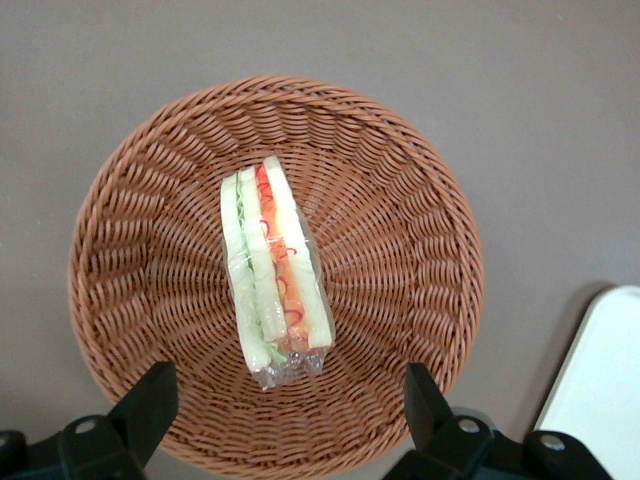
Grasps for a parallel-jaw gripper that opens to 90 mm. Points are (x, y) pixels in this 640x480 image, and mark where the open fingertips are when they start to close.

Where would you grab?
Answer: [[208, 319], [344, 261]]

